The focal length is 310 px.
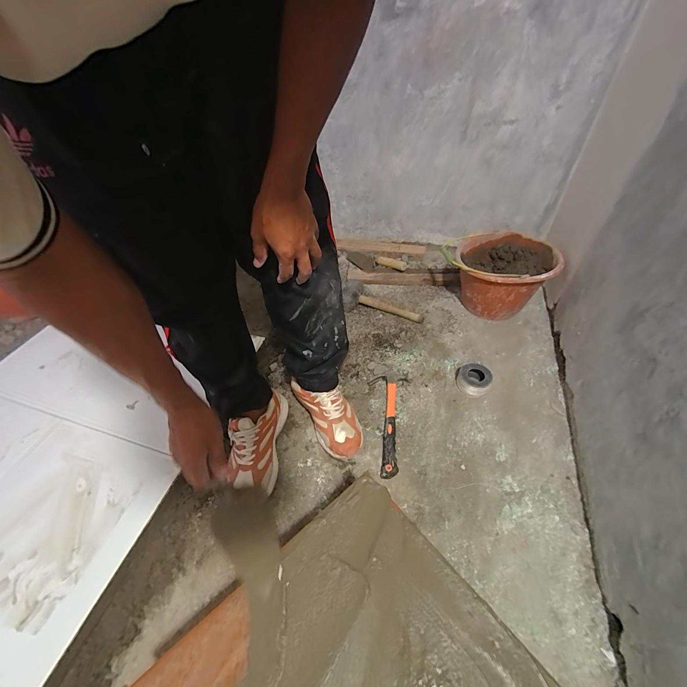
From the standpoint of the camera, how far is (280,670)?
35.9 cm

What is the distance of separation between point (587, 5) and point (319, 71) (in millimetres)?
928

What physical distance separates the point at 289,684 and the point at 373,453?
427mm

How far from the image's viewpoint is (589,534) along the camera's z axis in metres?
0.60

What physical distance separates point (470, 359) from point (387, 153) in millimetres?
784

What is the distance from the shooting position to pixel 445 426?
2.544 feet

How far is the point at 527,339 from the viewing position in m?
0.94

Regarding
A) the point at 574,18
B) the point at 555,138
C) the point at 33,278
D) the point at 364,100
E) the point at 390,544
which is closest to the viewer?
the point at 33,278

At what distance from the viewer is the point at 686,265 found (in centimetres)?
48.8

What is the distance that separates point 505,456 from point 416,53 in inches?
45.39

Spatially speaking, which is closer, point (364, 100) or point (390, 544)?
point (390, 544)

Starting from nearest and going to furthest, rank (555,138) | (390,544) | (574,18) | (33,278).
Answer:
(33,278), (390,544), (574,18), (555,138)

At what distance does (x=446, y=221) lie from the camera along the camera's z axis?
1.27 m

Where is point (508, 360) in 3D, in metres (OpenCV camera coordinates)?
(0.489, 0.051, 0.907)

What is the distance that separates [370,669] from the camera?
35.6 cm

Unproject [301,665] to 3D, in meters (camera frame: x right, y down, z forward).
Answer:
(-0.050, 0.379, 0.361)

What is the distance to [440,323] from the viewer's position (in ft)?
3.34

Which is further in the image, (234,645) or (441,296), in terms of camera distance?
(441,296)

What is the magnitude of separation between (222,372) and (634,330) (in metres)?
0.77

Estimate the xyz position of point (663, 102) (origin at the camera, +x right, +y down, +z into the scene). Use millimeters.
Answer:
(649, -490, 622)

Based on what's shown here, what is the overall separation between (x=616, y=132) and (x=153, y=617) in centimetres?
146.6

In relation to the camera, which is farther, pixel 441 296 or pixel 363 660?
pixel 441 296

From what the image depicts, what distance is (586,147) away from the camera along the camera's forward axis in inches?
34.45
